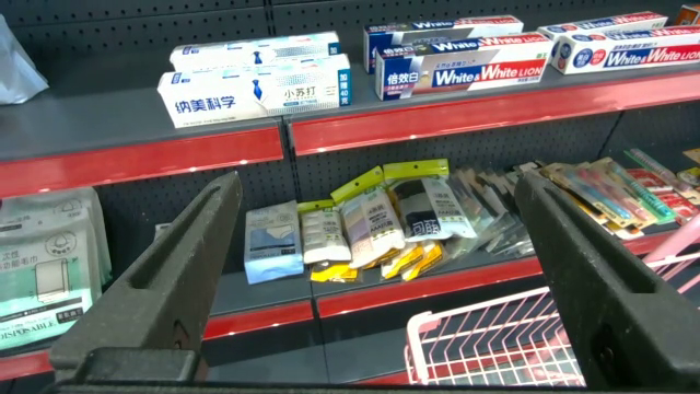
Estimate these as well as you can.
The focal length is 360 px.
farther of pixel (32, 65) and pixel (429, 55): Pixel (32, 65).
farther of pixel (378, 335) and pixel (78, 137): Pixel (378, 335).
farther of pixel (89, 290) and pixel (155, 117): Pixel (89, 290).
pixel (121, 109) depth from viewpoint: 468 millimetres.
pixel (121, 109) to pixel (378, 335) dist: 868 millimetres.
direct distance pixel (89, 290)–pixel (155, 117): 446 millimetres.
